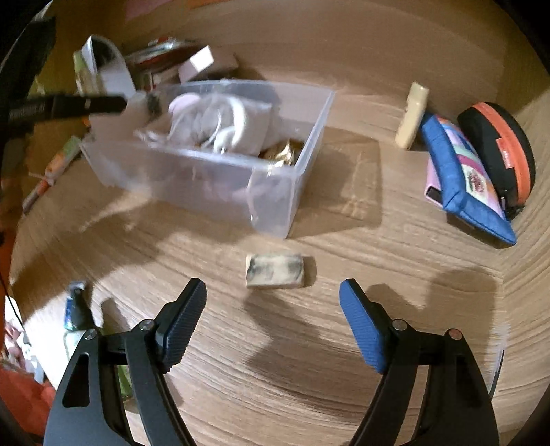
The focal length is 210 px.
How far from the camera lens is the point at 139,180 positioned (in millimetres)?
177

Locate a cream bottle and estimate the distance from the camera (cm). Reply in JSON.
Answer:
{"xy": [412, 115], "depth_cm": 20.4}

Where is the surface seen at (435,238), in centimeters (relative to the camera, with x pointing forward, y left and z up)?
(16.3, -16.0, -1.1)

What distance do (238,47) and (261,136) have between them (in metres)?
0.259

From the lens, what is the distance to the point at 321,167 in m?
0.222

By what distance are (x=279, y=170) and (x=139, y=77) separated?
330 millimetres

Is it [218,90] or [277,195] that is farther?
[218,90]

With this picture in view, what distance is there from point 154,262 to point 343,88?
337mm

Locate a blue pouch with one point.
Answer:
(464, 174)

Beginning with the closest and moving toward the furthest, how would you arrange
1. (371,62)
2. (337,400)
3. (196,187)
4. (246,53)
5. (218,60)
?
(337,400)
(196,187)
(371,62)
(218,60)
(246,53)

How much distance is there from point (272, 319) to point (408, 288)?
108mm

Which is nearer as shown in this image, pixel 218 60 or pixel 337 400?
pixel 337 400

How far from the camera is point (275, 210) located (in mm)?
140

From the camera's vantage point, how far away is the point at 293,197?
0.126 m

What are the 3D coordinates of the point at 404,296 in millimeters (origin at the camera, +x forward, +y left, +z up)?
(134, -101, -53)

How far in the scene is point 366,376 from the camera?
103 millimetres

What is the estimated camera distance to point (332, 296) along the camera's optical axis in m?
0.139

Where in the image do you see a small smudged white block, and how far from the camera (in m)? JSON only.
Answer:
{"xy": [275, 271], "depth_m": 0.142}

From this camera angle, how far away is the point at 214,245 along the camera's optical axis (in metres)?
0.166

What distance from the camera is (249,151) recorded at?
0.143 metres

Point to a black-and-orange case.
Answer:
[501,144]
